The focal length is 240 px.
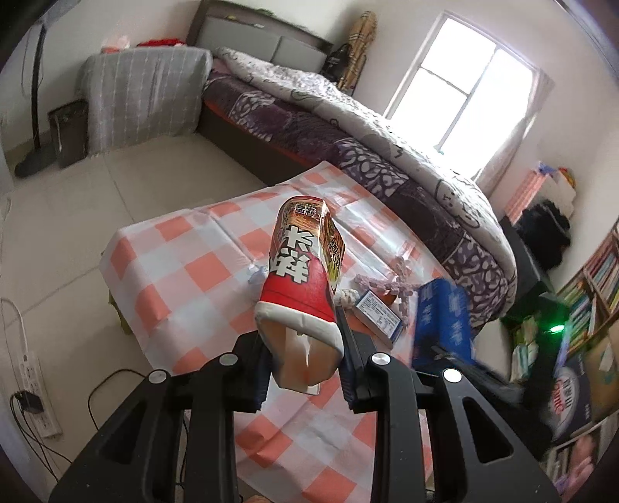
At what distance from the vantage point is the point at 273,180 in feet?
3.206

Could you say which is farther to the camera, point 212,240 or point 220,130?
point 220,130

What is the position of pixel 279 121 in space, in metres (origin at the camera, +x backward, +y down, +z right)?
(-0.833, -0.532, -0.099)

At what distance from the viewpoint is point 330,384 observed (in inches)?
11.51

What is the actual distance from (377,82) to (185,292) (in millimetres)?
2972

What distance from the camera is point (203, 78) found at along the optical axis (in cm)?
92.2

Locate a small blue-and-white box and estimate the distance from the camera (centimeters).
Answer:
(376,311), 38.8 centimeters

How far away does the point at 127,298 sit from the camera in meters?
0.286

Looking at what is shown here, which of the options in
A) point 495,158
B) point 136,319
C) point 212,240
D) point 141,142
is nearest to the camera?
point 136,319

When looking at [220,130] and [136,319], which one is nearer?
[136,319]

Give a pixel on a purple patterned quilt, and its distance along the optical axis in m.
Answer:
[322, 136], 0.782 m

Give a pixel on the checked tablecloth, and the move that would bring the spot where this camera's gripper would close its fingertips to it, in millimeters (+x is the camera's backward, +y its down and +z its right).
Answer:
(186, 278), offset (-186, -3, -172)

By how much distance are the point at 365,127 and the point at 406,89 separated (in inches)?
83.43

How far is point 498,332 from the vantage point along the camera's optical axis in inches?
39.44

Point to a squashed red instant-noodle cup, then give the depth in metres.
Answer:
[302,267], 0.087 metres

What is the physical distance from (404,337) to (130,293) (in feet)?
1.523

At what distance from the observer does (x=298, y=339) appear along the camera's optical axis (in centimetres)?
7.4

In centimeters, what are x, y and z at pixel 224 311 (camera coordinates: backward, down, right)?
(-30.8, 7.5, -11.1)

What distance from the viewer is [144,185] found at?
0.758 metres

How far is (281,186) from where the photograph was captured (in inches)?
22.70

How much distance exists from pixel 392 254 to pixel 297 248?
0.498 meters
